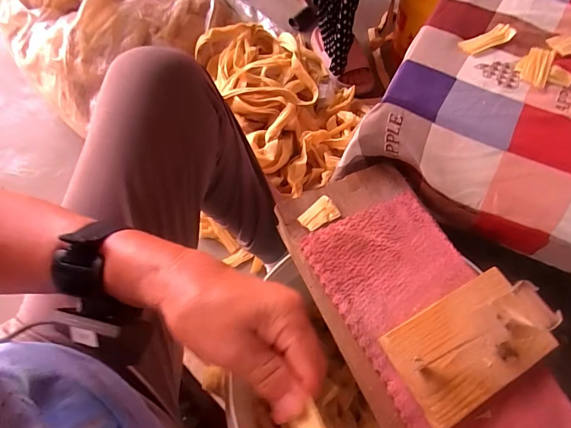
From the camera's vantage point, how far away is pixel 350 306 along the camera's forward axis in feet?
1.230

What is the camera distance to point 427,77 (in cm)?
41.7

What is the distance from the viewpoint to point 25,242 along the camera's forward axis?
282 mm

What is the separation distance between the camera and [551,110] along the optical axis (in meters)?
0.390

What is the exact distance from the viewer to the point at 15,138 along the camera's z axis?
0.968 meters

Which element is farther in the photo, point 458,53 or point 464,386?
point 458,53

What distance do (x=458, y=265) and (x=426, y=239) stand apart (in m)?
0.043

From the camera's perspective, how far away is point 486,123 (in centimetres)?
37.9

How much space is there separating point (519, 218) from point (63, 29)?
0.858 meters

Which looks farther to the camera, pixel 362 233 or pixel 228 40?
pixel 228 40

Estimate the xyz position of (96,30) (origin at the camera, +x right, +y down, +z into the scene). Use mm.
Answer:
(-356, -350, 763)

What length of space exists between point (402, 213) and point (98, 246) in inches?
12.04

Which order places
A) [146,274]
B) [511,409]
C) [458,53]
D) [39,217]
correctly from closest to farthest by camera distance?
[146,274] → [39,217] → [511,409] → [458,53]

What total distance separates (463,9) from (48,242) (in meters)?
0.530

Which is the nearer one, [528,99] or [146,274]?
[146,274]

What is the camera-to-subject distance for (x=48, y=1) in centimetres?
82.2

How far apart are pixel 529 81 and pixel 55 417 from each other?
536 mm

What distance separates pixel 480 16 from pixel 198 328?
0.502m

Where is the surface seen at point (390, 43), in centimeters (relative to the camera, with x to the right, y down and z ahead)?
(30.7, -49.3, 107.9)

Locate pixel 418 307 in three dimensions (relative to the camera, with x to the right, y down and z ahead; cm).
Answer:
(13.4, 9.4, 37.1)

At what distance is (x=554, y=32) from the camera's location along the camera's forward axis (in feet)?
1.485

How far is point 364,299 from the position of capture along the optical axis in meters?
0.378

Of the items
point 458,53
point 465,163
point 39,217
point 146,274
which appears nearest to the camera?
point 146,274
